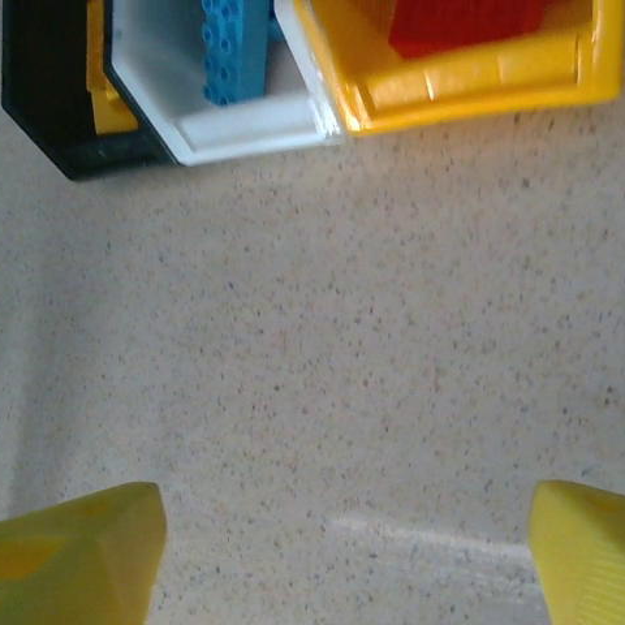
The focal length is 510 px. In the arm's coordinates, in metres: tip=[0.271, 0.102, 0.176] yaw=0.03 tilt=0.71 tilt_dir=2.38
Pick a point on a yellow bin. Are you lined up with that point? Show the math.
Yellow bin: at (492, 78)
Spot straight below the gripper: (532, 397)
Error right in the image ≈ -0.004 m
Error up in the image ≈ 0.134 m
Image right, in the arm's axes = (cos(yaw), sin(yaw)) = (cos(0.03), sin(0.03)) = (1.000, 0.030)
Image up, in the arm's axes = (-sin(yaw), cos(yaw)) = (-0.030, 1.000)
Move = error right · image right + error up · image up = -0.004 · (1.000, 0.030) + 0.134 · (-0.030, 1.000) = (-0.008, 0.134) m
Target = tip + move = (0.271, 0.102) + (-0.008, 0.134) = (0.263, 0.236) m
Distance to move = √((-0.008)² + 0.134²) = 0.134 m
Lined up (within 0.02 m)? 0.134 ≥ 0.02, so no
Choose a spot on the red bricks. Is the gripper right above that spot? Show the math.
Red bricks: at (458, 22)
Spot straight below the gripper: (532, 397)
Error right in the image ≈ -0.021 m
Error up in the image ≈ 0.170 m
Image right, in the arm's axes = (cos(yaw), sin(yaw)) = (cos(0.03), sin(0.03)) = (1.000, 0.030)
Image up, in the arm's axes = (-sin(yaw), cos(yaw)) = (-0.030, 1.000)
Move = error right · image right + error up · image up = -0.021 · (1.000, 0.030) + 0.170 · (-0.030, 1.000) = (-0.026, 0.169) m
Target = tip + move = (0.271, 0.102) + (-0.026, 0.169) = (0.245, 0.271) m
Distance to move = √((-0.026)² + 0.169²) = 0.171 m
Lined up (within 0.02 m)? 0.171 ≥ 0.02, so no
